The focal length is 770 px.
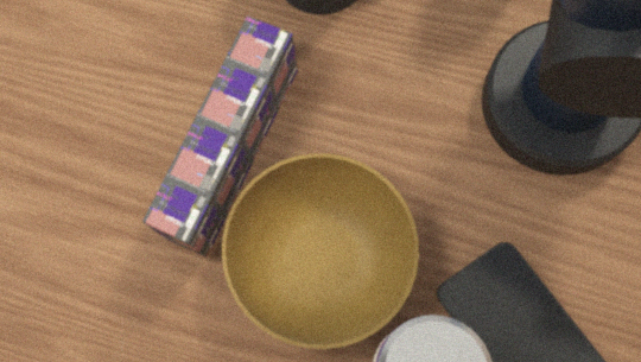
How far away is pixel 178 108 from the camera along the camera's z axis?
26.26 inches

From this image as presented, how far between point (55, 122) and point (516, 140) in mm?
393

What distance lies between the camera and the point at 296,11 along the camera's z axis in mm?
686

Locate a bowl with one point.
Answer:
(319,251)

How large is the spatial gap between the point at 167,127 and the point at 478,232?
0.909 ft

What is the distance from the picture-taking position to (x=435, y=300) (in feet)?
2.041

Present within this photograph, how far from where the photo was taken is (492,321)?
609mm

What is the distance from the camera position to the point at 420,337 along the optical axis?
1.667ft

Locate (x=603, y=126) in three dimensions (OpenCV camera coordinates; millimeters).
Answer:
(220, -43, 616)

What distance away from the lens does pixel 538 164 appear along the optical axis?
0.624m

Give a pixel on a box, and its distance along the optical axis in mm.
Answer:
(224, 138), 576 mm

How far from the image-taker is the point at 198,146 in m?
0.575

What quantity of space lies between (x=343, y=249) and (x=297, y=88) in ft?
0.483

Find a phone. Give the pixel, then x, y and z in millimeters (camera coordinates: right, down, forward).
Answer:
[535,349], at (164, 129, 604)

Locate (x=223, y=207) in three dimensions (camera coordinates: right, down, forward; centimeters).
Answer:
(-7.8, 2.1, 61.7)

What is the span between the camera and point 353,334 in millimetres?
580
